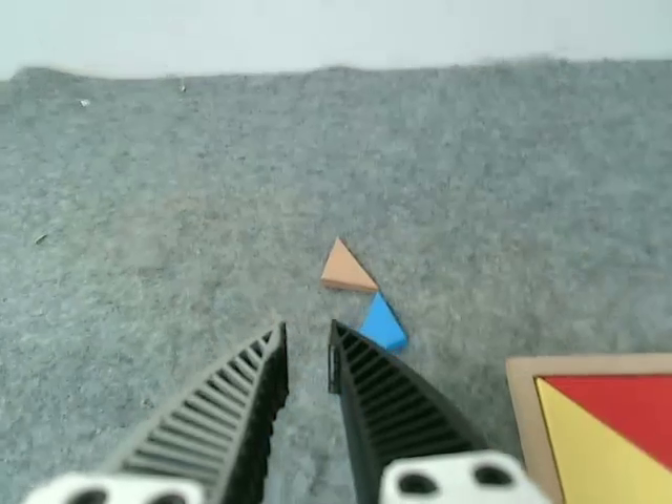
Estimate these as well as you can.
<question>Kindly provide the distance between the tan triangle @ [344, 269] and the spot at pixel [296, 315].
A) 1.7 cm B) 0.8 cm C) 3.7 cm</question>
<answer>C</answer>
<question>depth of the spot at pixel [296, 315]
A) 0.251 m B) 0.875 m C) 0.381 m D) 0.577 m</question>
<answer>A</answer>
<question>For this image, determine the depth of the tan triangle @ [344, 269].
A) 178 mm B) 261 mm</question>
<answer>B</answer>
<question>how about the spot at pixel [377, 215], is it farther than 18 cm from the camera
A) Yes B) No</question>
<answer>A</answer>
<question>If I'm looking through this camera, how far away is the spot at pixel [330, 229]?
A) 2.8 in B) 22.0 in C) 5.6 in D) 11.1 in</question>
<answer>D</answer>
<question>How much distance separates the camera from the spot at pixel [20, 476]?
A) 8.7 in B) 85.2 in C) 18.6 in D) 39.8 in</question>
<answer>A</answer>
